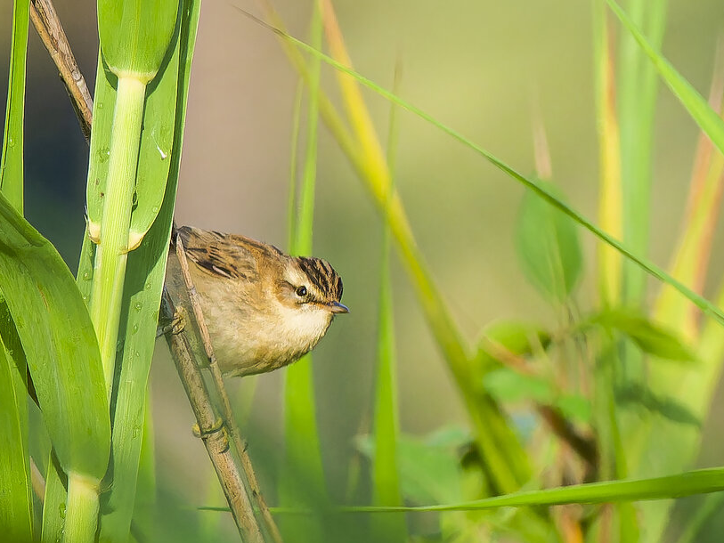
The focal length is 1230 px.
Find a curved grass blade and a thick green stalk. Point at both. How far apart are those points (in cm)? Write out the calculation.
Curved grass blade: pixel (12, 267), depth: about 42.1 cm
Thick green stalk: pixel (117, 219), depth: about 46.6 cm
Difference across the image: about 3.6 cm
Depth difference = 46.6 - 42.1 = 4.5 cm
Straight-line distance = sqrt(difference across the image^2 + depth difference^2) = sqrt(3.6^2 + 4.5^2) = 5.8 cm
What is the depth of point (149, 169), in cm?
48.3
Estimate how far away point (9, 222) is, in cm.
40.8
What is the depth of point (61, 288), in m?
0.425
